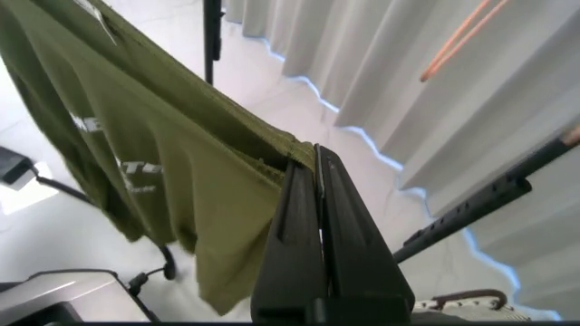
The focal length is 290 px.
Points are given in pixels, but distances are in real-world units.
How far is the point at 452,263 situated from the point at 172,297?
104.0cm

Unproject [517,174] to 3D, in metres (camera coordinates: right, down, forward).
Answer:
(0.316, 0.015, 0.398)

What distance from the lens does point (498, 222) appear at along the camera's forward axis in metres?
1.086

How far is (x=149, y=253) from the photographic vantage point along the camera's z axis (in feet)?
3.093

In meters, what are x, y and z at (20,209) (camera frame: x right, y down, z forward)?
(-0.859, 0.148, 0.930)

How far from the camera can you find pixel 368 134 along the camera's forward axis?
142.3 cm

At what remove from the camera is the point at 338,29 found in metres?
1.285

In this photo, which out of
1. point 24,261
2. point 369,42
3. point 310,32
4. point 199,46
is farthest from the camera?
point 199,46

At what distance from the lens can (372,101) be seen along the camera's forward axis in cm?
131.3

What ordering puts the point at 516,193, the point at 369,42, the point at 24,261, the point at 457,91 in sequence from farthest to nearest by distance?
the point at 369,42 > the point at 457,91 > the point at 24,261 > the point at 516,193

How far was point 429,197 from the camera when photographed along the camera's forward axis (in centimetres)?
126.8

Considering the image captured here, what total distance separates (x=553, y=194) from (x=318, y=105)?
99.0cm

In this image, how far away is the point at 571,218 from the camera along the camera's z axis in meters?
0.900

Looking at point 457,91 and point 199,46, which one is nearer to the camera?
point 457,91

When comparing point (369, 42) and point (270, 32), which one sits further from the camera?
point (270, 32)

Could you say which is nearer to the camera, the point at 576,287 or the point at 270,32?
the point at 576,287

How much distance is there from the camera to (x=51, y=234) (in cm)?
91.0

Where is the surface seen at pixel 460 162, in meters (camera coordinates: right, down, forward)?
(0.647, -0.004, 1.089)

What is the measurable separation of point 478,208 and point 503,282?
98.2 cm

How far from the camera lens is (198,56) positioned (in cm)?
152.4

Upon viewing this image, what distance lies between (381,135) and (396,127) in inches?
4.02

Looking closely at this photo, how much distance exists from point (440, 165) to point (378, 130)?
326 mm

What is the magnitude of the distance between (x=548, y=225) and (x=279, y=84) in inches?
49.01
